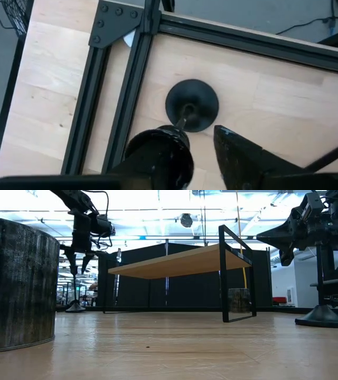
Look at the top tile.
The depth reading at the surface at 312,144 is twenty-three centimetres.
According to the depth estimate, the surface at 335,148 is twenty-two centimetres from the camera.
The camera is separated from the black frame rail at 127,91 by twenty-five centimetres.
